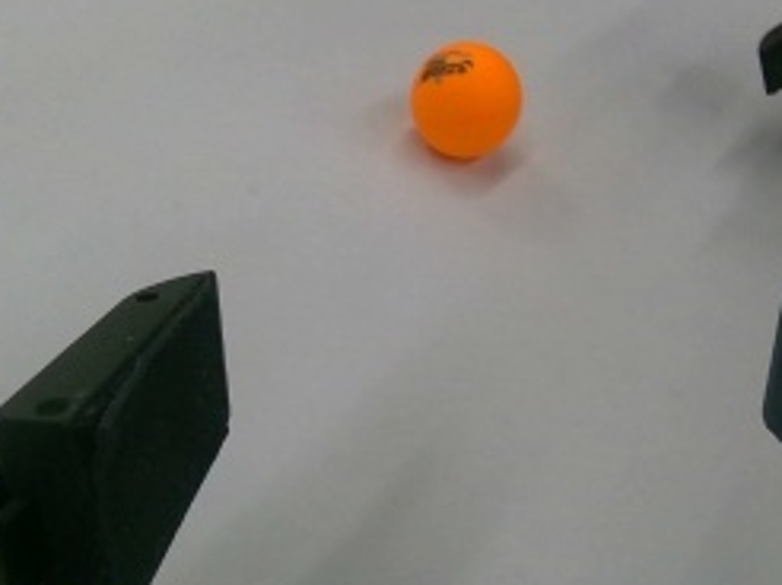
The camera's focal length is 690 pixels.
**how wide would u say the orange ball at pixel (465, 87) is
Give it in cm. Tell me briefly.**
The width of the orange ball at pixel (465, 87) is 3.7 centimetres.

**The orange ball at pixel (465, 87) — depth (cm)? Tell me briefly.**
The depth of the orange ball at pixel (465, 87) is 23.0 centimetres.

